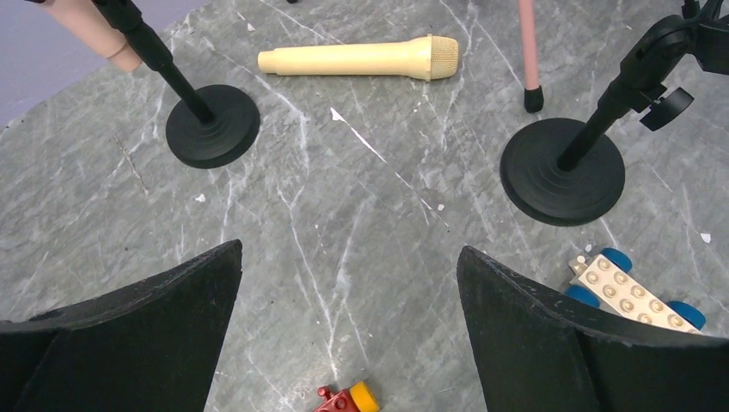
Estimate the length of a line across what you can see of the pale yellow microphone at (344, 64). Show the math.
Actual span ≈ 23.0 cm
Edge pixels: (264, 72), (458, 54)
Span in pixels = √((458 − 264)² + (72 − 54)²) = 195 px
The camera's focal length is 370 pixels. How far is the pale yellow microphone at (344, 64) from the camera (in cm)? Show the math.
Depth = focal length × actual span / span in pixels = 370 × 23.0 / 195 = 43.6 cm
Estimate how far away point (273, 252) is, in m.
0.376
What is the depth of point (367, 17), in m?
0.487
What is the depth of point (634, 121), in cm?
39.4
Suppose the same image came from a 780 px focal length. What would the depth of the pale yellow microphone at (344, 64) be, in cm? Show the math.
Depth = focal length × actual span / span in pixels = 780 × 23.0 / 195 = 92.0 cm
